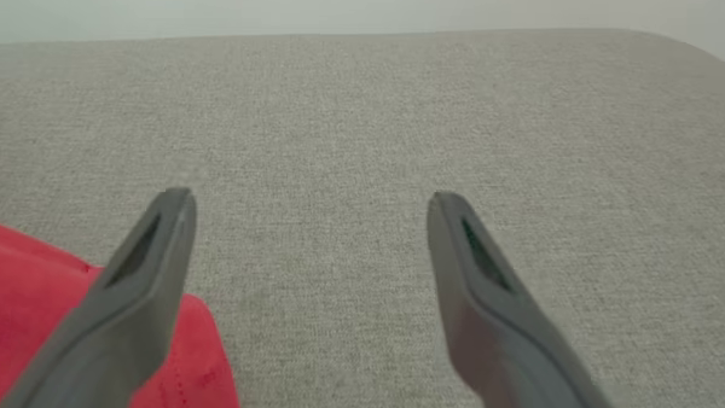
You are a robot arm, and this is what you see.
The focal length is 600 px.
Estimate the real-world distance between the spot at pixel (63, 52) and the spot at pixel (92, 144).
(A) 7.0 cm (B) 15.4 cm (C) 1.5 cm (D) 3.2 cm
(B) 15.4 cm
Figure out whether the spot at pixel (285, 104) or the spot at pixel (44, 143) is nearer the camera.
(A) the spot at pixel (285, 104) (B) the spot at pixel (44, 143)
(B) the spot at pixel (44, 143)
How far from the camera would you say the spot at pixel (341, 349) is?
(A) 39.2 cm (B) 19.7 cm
(B) 19.7 cm
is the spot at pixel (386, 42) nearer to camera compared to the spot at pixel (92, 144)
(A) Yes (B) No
(B) No
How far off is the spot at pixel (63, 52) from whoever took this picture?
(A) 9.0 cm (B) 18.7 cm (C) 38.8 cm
(C) 38.8 cm
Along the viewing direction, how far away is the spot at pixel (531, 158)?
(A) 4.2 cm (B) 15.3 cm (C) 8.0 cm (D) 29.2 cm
(D) 29.2 cm
